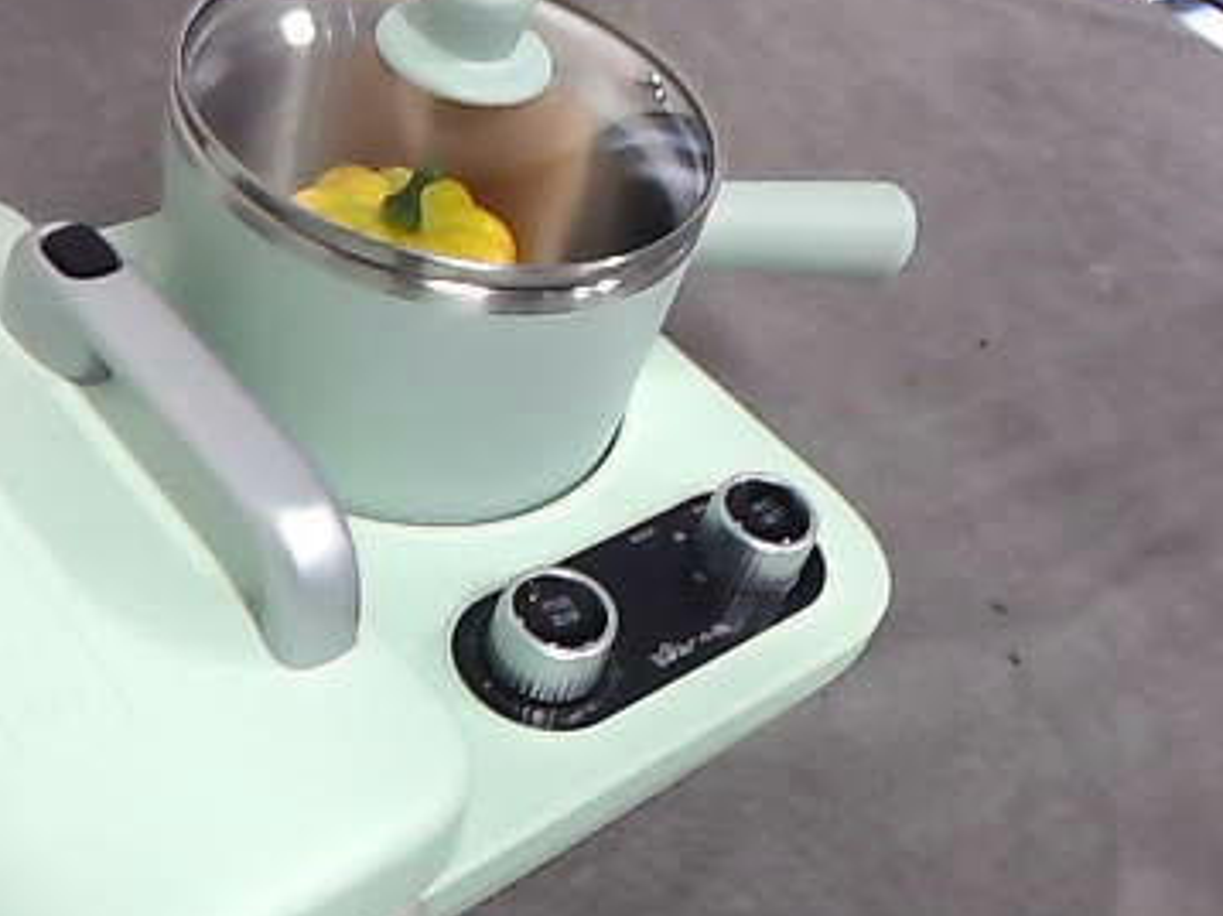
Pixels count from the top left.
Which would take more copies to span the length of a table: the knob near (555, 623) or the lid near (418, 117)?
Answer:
The knob
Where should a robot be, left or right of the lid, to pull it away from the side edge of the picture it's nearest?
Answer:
Right
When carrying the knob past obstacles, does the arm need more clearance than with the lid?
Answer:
No
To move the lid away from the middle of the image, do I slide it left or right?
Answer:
Left
